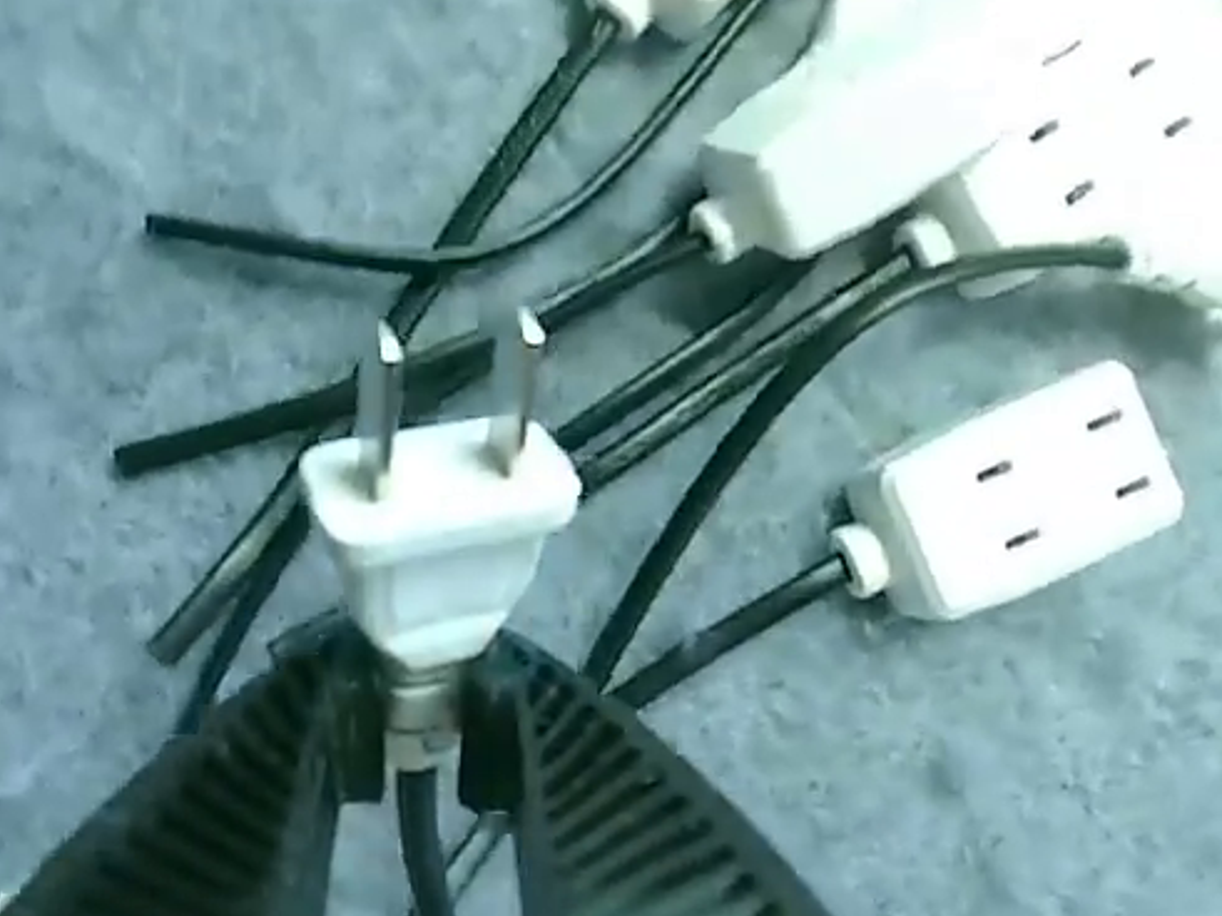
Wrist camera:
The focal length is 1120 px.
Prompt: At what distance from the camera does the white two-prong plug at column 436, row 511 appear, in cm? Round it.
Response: It's 11 centimeters away.

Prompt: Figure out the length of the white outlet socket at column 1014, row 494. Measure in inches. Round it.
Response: That's around 2 inches.

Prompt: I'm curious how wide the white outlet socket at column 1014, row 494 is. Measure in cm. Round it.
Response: 3 centimeters wide.

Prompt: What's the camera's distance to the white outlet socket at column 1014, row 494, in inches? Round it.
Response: It's 7 inches away.

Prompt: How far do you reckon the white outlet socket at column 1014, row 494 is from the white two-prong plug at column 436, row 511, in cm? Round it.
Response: I'd say 12 centimeters.

